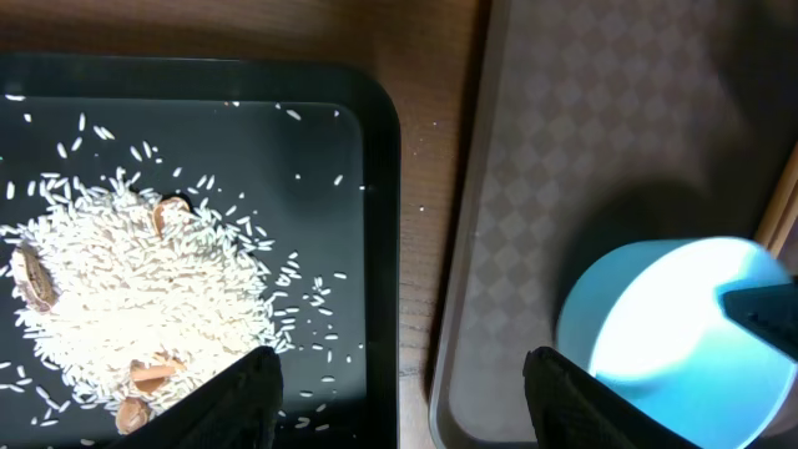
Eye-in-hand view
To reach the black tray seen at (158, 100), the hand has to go left.
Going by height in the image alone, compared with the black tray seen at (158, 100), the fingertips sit lower.
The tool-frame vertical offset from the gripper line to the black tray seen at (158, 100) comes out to 45 millimeters up.
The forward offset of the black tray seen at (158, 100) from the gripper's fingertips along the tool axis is 103 millimeters.
